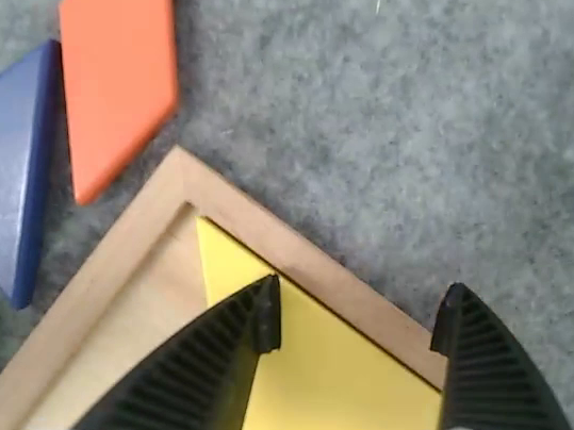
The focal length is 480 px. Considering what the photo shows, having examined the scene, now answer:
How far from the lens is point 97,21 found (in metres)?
0.116

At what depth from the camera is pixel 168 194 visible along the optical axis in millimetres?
119

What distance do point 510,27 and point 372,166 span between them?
0.172 feet

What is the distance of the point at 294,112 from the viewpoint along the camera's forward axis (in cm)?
12.9

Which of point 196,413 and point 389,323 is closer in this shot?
point 196,413

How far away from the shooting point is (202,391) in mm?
89

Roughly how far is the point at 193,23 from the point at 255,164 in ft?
0.129

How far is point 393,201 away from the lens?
13.0 cm

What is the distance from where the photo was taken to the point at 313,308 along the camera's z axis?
0.403 ft

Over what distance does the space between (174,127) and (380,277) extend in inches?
2.70

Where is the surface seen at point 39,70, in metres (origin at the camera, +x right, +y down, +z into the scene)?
(-0.058, -0.034, 0.117)

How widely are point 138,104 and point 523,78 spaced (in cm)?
10.0

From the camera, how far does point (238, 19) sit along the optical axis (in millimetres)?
127

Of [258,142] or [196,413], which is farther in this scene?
[258,142]

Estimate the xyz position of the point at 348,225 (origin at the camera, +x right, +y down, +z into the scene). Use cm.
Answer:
(1.7, 0.3, 13.1)

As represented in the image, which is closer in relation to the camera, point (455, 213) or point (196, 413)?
point (196, 413)

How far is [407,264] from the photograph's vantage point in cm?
13.1

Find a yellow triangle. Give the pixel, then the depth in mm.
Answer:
[318, 380], 126 mm
